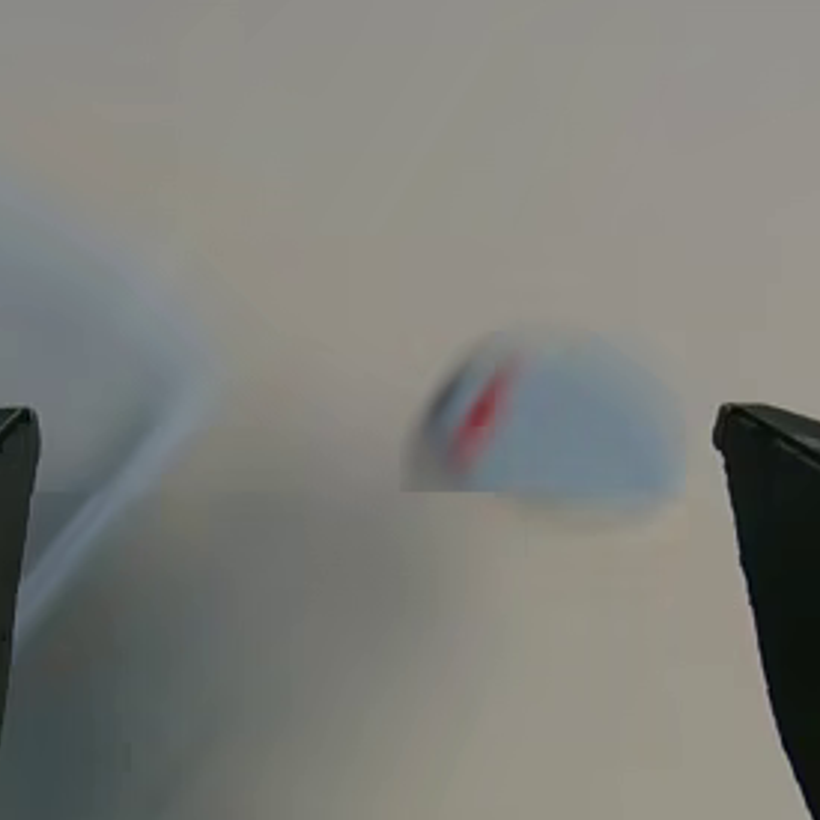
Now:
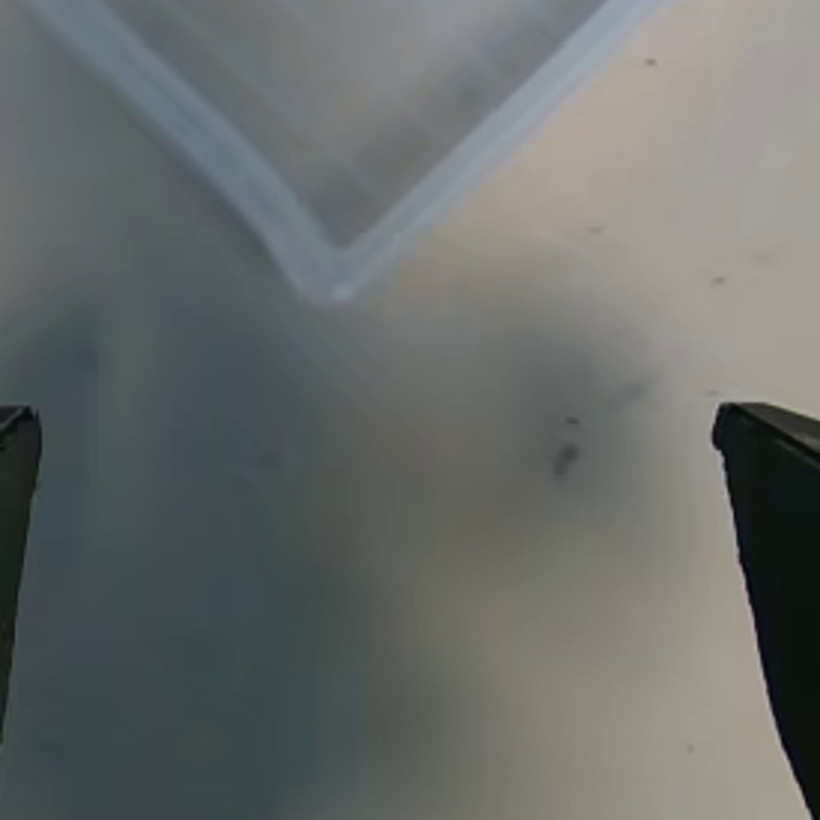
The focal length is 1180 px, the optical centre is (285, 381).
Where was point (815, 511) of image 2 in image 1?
on the gripper
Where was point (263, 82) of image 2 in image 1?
out of view
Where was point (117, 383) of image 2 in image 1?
out of view
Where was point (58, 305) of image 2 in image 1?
out of view
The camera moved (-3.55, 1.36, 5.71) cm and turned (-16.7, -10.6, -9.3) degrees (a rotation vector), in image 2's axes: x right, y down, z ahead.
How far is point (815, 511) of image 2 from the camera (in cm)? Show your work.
Match in image 1: it moves with the camera, so can't triangulate
Depth by eye ≈ 10.5 cm
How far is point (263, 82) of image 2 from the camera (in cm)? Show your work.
Match in image 1: out of view, so can't triangulate
Depth by eye ≈ 21.2 cm
